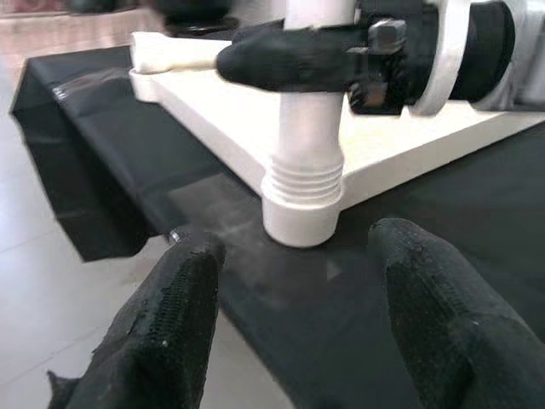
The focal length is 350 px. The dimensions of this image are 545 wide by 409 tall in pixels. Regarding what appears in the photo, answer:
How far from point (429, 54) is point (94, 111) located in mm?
421

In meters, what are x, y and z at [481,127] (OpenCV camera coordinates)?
(0.195, -0.070, 0.335)

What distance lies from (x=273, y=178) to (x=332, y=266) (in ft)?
0.218

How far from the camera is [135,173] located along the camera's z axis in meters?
0.319

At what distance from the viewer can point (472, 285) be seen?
0.066 meters

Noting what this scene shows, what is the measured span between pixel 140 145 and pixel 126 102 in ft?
0.442

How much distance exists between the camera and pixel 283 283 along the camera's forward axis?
0.209 m

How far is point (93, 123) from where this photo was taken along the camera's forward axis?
41.2cm

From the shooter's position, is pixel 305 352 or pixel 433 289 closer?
pixel 433 289

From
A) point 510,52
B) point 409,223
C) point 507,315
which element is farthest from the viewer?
point 510,52

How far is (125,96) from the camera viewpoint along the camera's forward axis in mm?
476

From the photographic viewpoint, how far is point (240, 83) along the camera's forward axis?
171mm

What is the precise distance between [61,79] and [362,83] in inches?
21.34

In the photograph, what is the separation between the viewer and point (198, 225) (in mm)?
253

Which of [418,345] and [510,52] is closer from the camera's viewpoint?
[418,345]

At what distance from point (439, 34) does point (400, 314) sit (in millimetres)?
128

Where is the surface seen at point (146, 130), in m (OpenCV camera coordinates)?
(-0.148, -0.078, 0.389)

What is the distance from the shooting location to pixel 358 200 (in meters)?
0.281

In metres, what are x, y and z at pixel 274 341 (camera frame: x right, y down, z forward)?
(-0.002, 0.073, 0.179)

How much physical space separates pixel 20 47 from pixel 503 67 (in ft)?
4.177

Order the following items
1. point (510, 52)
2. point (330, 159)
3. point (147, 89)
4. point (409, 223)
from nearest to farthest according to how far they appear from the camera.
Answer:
point (409, 223) → point (510, 52) → point (330, 159) → point (147, 89)

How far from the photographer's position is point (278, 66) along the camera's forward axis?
0.160 meters
